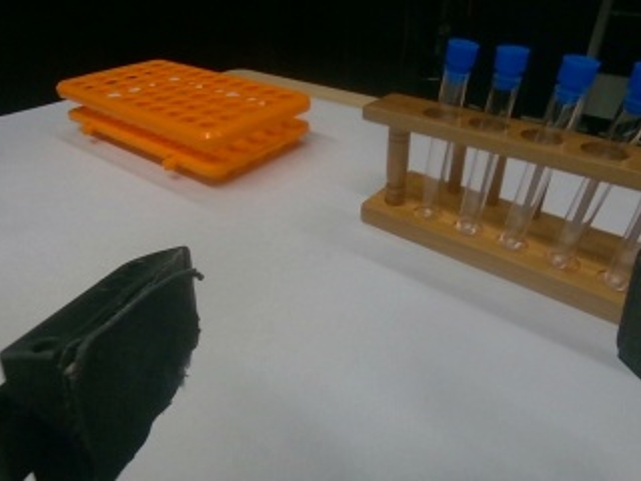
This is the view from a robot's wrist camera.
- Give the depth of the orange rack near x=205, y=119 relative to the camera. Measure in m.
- 0.354 meters
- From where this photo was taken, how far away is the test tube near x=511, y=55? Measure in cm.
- 21.7 centimeters
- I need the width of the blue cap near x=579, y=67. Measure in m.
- 0.015 meters
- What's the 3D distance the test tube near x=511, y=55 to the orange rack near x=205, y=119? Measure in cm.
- 24.4 centimeters
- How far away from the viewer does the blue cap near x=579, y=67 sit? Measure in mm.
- 199 millimeters
